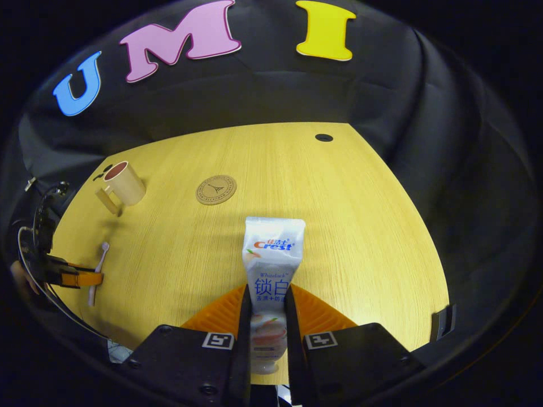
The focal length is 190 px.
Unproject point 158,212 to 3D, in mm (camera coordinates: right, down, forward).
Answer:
(-246, 21, 341)

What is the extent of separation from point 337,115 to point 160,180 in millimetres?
617

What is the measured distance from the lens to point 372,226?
281mm

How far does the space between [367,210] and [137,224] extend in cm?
47.5

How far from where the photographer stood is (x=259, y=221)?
0.120 metres

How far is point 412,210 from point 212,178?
450 mm

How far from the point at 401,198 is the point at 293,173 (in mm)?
251

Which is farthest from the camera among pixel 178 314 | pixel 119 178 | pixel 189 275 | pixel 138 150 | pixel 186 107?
pixel 138 150

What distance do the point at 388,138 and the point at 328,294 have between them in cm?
65.4

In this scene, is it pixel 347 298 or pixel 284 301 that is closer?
pixel 284 301

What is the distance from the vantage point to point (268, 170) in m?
0.412

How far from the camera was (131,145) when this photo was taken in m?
0.583

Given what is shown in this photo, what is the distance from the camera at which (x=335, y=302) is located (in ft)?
0.652

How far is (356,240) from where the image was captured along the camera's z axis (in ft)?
0.871

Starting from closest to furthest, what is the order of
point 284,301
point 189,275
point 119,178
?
point 284,301, point 189,275, point 119,178

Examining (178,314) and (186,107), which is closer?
(178,314)

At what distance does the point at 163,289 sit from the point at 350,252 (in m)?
0.302

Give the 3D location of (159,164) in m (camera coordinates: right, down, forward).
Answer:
(-0.352, -0.142, 0.484)

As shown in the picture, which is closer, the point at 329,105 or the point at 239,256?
the point at 239,256

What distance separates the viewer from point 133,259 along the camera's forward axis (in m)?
0.258

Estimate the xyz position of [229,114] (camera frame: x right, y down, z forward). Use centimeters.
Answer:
(-13.8, -34.5, 54.1)

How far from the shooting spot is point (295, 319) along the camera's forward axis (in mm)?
84

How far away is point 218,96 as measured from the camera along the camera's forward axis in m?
0.467
